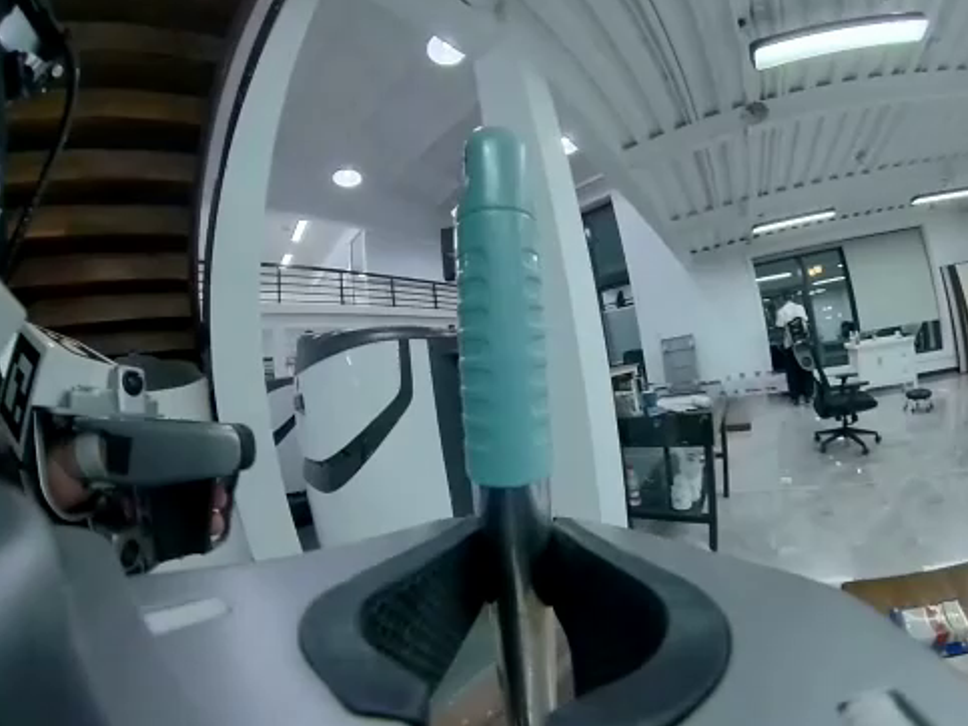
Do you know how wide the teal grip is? 24 millimeters
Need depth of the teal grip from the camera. 84 millimeters
